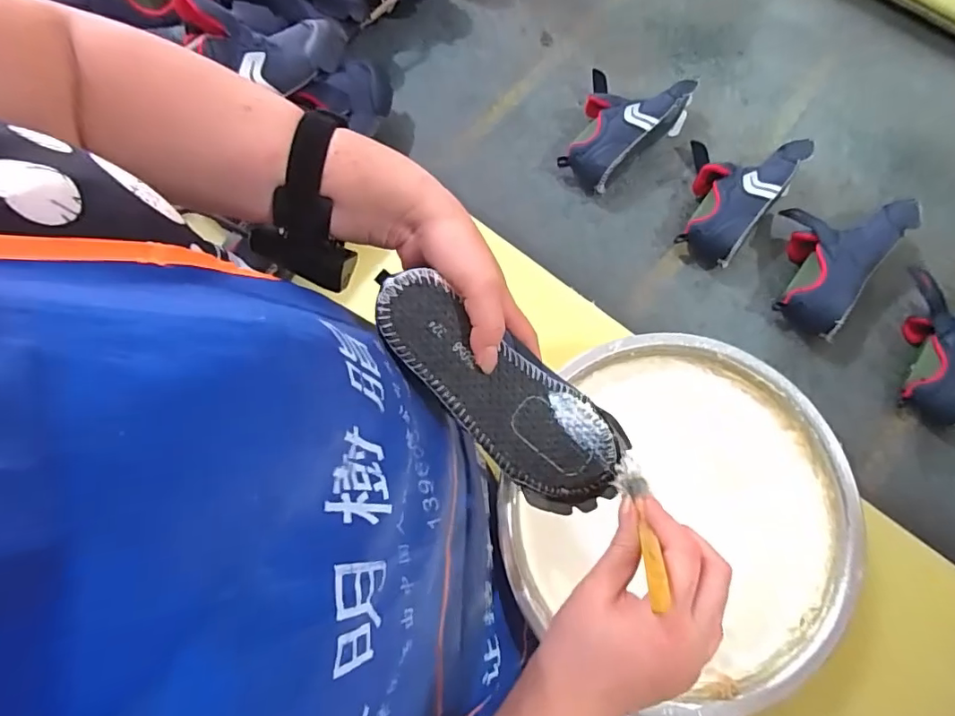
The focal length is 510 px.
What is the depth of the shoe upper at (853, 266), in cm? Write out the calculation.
Edge pixels: (778, 214), (920, 214)
True size ≈ 19.1 cm
Size in the image = 920 - 778 = 142 px
Distance = focal length × true size / size in the image = 510 × 19.1 / 142 = 68.6 cm
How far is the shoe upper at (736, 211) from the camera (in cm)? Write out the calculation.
Edge pixels: (809, 139), (705, 268)
True size ≈ 23.0 cm
Size in the image = √((809 - 705)² + (268 - 139)²) = 166 px
Distance = focal length × true size / size in the image = 510 × 23.0 / 166 = 70.7 cm
